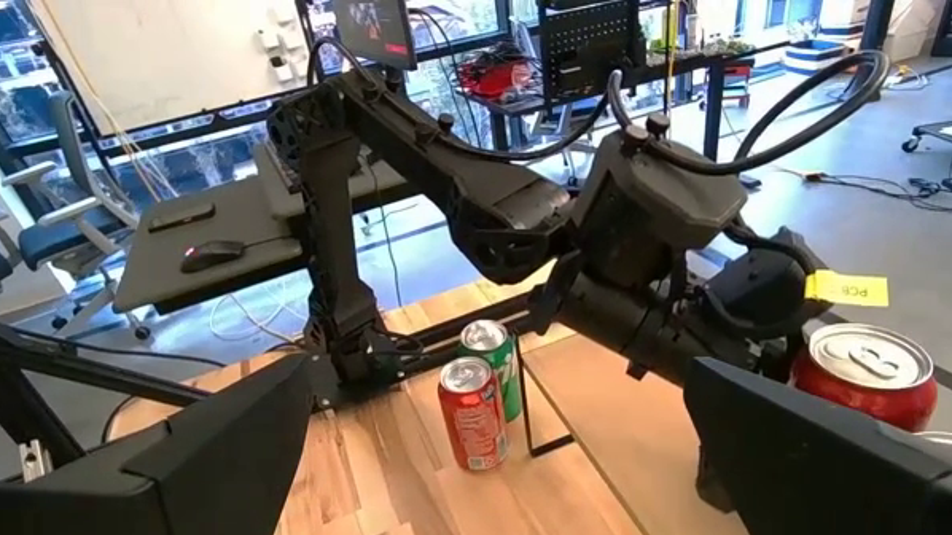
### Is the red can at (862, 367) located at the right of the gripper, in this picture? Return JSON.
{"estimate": true}

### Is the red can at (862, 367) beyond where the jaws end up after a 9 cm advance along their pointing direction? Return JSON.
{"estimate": true}

